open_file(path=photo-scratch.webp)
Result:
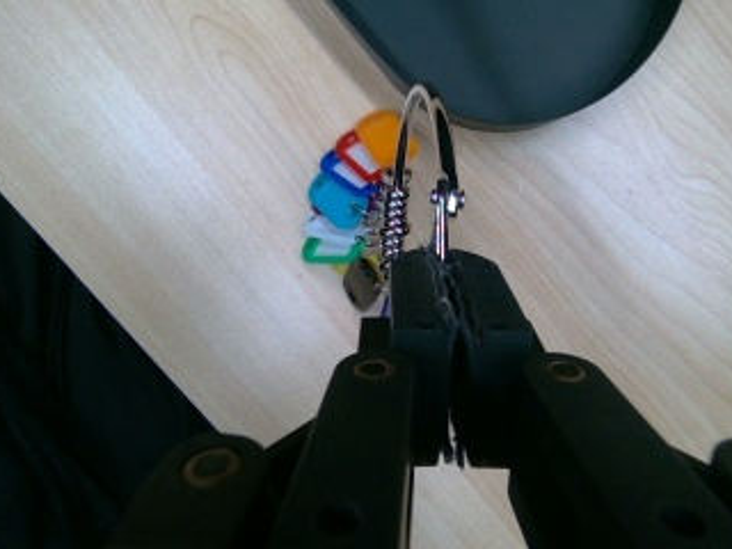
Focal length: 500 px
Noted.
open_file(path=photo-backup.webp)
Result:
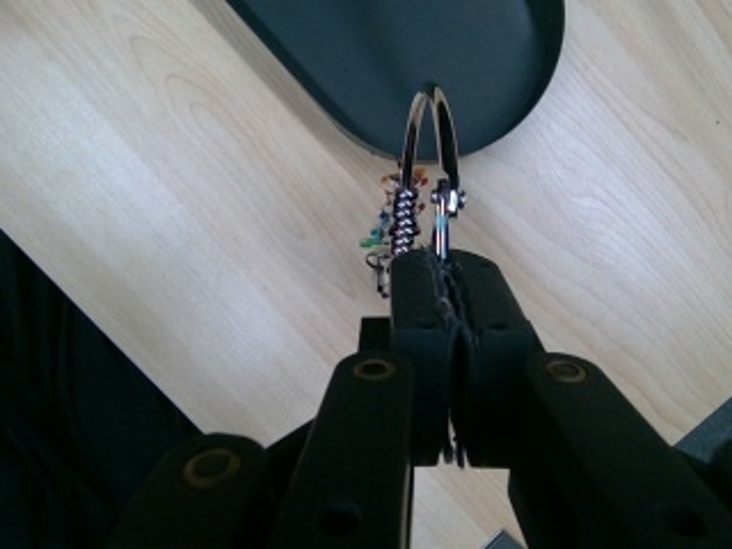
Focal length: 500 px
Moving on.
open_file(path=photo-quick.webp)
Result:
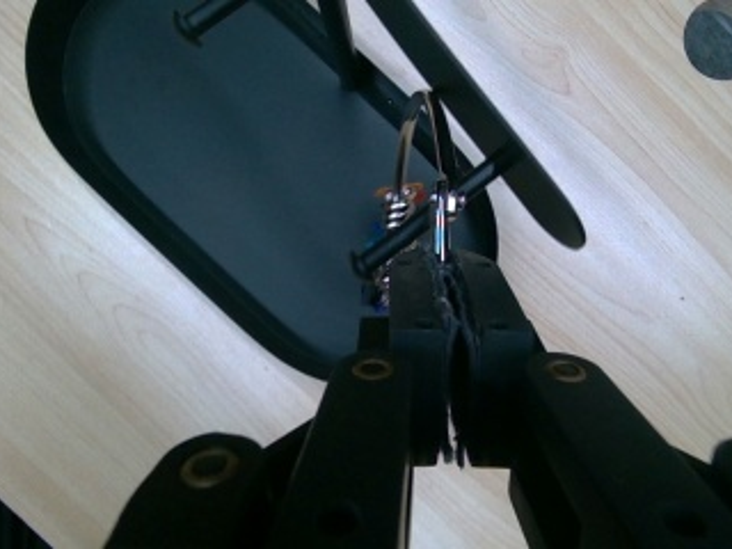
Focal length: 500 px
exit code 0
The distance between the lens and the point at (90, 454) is 13 in.
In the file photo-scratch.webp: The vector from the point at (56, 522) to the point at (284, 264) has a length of 8 in.
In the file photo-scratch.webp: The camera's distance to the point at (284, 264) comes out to 11 in.
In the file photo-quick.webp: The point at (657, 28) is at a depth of 11 in.
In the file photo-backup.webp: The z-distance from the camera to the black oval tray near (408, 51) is 12 in.
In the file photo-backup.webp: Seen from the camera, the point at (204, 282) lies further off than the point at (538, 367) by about 10 in.
